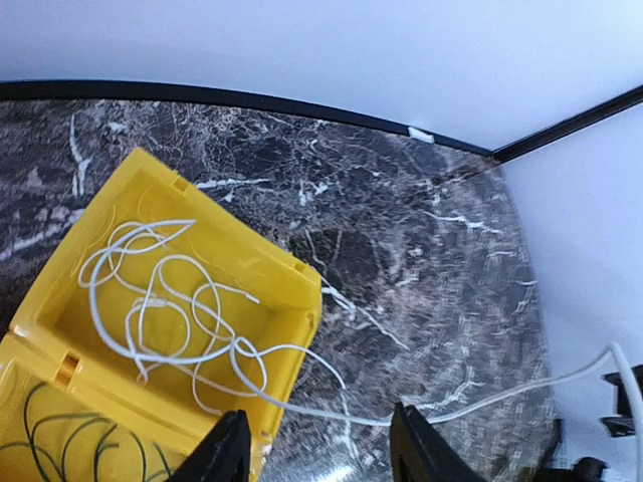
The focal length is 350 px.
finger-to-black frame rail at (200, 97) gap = 299 mm.
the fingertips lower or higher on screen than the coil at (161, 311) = Lower.
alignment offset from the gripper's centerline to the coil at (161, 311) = 109 mm to the left and 48 mm down.
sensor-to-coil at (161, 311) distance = 222 mm.
